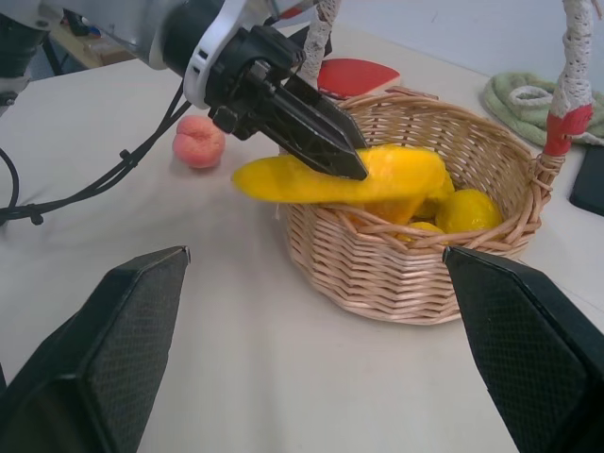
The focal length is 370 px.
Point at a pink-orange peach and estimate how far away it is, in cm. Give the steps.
Position in the image: (199, 142)
Edge pixels: (175, 136), (223, 149)
Size in the image = sqrt((223 - 175)**2 + (149 - 136)**2) = 50 px
True size ~ 5.0 cm
Distance from the camera = focal length * true size / size in the image = 370 * 5.0 / 50 = 37.0 cm
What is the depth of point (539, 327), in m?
0.06
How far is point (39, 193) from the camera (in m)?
0.37
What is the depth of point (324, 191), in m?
0.22
